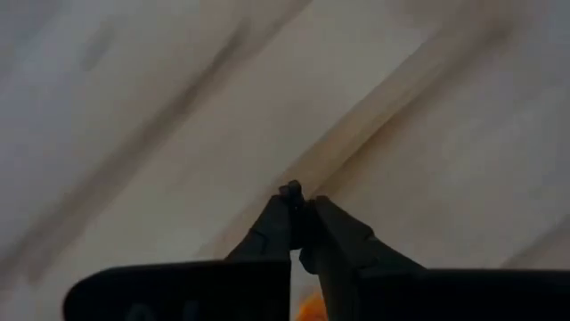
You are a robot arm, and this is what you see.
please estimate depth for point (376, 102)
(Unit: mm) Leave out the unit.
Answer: 114
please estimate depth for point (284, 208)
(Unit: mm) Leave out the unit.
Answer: 94
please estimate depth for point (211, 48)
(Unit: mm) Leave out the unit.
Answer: 114
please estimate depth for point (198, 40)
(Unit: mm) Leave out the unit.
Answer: 113
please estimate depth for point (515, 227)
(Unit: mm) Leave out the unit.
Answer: 118
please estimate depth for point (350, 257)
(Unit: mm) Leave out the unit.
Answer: 67
